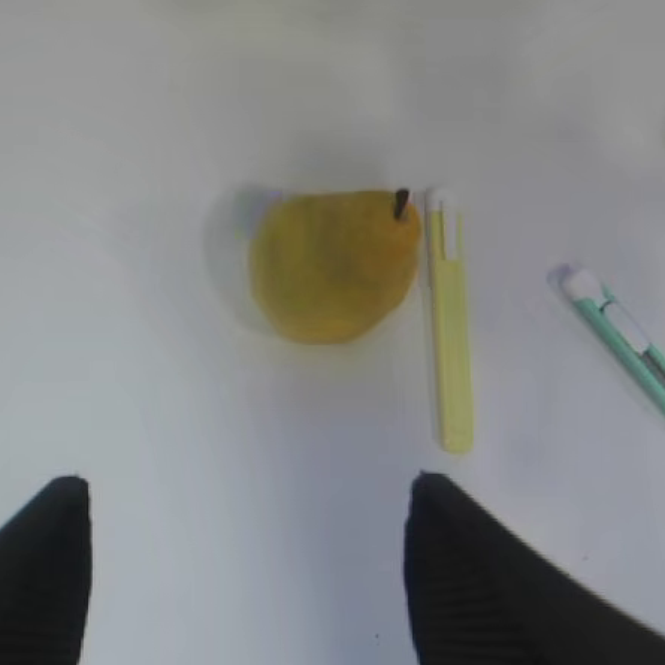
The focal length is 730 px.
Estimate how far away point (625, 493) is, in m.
0.36
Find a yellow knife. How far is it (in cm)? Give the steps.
Location: (447, 320)
Endpoints: (442, 188), (459, 453)
Size in the image = sqrt((459 - 442)^2 + (453 - 188)^2) = 266 px
Actual size: about 13.0 cm
Distance = focal length * actual size / size in the image = 730 * 13.0 / 266 = 35.7 cm
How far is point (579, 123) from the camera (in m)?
0.38
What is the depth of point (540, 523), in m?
0.36
